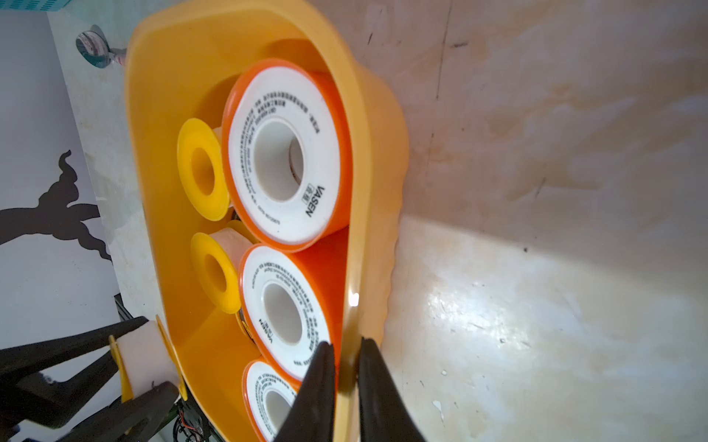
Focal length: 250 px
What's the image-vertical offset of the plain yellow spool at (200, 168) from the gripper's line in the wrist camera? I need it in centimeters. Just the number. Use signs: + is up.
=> +4.0
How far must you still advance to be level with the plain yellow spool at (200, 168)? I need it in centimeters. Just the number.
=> 9.7
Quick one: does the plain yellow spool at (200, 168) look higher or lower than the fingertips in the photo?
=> higher
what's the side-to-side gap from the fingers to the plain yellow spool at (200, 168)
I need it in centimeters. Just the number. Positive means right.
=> -9.8
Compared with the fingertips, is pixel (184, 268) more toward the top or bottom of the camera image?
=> top
